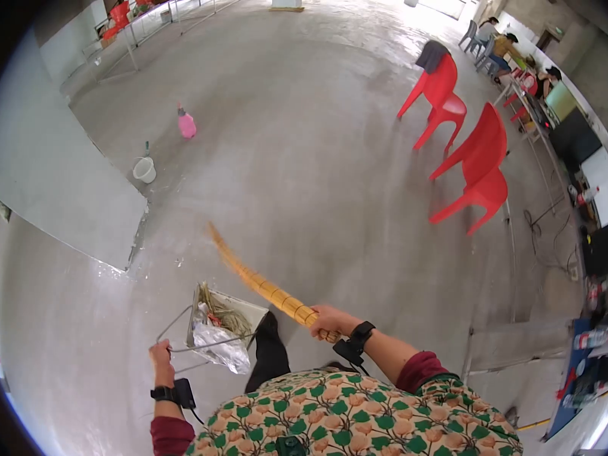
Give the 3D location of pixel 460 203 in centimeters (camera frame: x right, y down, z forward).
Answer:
(90.5, -15.1, 113.9)

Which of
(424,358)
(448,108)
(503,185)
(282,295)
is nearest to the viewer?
(424,358)

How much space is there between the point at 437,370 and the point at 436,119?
1692mm

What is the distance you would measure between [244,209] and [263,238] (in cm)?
21.9

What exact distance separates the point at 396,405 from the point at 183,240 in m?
1.406

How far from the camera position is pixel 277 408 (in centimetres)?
20.9

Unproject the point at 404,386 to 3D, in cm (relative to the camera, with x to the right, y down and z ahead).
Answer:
(16.1, 26.4, 29.7)

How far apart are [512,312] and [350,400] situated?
6.064ft

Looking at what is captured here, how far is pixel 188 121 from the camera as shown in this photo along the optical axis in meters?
1.460

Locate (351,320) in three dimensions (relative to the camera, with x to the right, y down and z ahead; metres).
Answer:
(0.096, 0.190, 0.450)

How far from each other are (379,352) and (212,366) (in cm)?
90.4

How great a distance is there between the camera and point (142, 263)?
1263 mm

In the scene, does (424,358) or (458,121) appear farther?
(458,121)

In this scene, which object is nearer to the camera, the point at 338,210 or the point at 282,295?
the point at 282,295

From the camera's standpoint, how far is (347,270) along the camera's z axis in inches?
49.82

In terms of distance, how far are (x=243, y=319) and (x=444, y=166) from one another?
1533 millimetres

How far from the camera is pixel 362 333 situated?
0.405 meters

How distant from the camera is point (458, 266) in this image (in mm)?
1304

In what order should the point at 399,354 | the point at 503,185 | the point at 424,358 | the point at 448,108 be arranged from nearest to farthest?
the point at 424,358
the point at 399,354
the point at 503,185
the point at 448,108

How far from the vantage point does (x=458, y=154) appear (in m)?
1.207

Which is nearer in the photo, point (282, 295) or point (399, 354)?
point (399, 354)

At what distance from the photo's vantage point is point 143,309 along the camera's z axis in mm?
1163

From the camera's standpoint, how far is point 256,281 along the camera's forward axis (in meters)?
0.690
